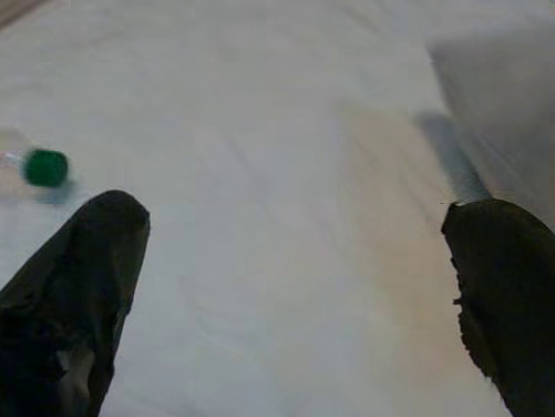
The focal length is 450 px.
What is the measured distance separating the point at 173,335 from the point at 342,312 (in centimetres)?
10.9

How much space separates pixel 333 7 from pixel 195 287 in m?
0.497

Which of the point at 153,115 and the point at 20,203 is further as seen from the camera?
the point at 153,115

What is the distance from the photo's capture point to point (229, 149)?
1.338 feet

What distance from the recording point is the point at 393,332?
0.932 ft

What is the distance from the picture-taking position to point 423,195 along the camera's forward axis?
36.9 cm

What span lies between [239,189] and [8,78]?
13.11 inches

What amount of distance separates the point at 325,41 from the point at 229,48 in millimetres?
121

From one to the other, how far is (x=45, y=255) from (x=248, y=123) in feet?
1.237

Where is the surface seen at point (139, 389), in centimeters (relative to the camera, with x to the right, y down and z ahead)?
(-8.5, 11.0, 27.8)

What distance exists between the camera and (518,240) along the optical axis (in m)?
0.079

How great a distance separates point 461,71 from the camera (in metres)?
0.366

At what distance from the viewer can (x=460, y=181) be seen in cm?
38.2

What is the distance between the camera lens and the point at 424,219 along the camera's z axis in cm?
35.0

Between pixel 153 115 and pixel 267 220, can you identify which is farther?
pixel 153 115

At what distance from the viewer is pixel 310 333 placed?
28.6cm

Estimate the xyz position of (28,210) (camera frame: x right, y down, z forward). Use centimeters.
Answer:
(-20.0, 0.1, 35.5)

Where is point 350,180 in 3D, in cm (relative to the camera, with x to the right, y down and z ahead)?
(6.2, -2.4, 38.1)

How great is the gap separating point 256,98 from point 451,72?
19.2cm

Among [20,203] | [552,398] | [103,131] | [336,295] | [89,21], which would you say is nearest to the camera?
[552,398]

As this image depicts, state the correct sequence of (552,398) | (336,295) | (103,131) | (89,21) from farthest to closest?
(89,21)
(103,131)
(336,295)
(552,398)

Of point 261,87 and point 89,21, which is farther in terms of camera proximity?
point 89,21

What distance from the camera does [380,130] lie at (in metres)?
0.430
